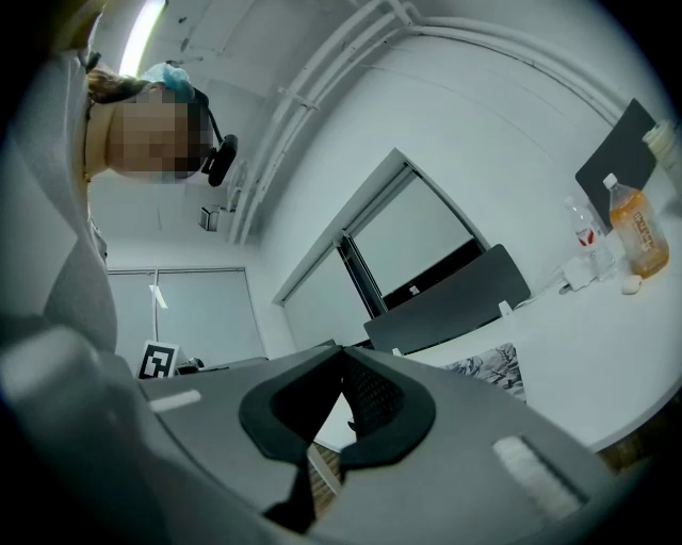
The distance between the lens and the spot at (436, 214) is 0.85 meters.
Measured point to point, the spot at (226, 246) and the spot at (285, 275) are 1.18 meters apart.
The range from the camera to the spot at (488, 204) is 0.52 meters.
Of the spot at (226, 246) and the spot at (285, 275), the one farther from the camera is the spot at (226, 246).
